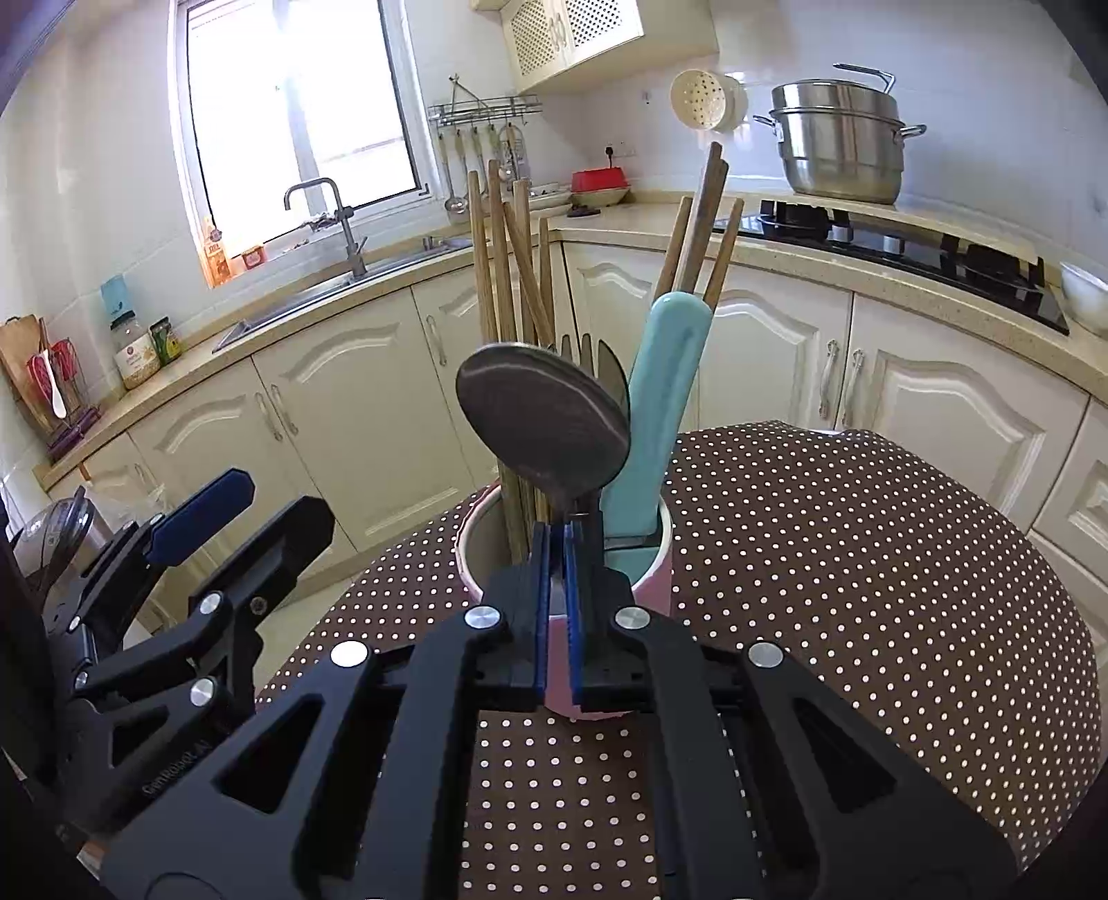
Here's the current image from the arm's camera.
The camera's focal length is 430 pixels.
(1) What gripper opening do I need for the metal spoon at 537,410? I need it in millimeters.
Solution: Just about 33 millimeters.
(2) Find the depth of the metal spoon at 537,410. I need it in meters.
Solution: Somewhere near 0.11 meters.
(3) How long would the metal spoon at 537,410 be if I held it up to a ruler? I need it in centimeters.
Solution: I'd guess 5 centimeters.
